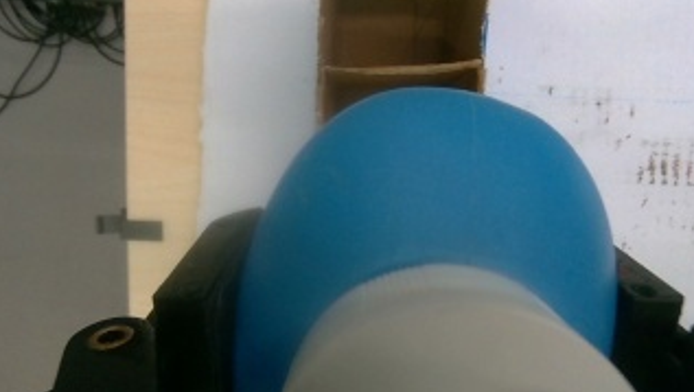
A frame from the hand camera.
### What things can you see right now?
I can see a smooth blue and pale grey object between black gripper jaws, a cardboard box, white sheets on a light wooden table, and some black cables.

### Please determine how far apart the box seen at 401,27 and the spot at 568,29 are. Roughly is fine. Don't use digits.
fifteen centimetres

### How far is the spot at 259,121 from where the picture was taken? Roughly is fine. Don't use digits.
forty-seven centimetres

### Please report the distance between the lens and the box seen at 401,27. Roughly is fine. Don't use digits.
forty-four centimetres

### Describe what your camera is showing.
A large rounded blue object with a pale grey part sits between black gripper jaws, in front of an open cardboard box on a table covered with white sheets, one of them marked with dark smudges.

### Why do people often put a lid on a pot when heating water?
A lid keeps the heat in, so the water boils sooner.

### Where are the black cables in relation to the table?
On the left, beyond the table's edge

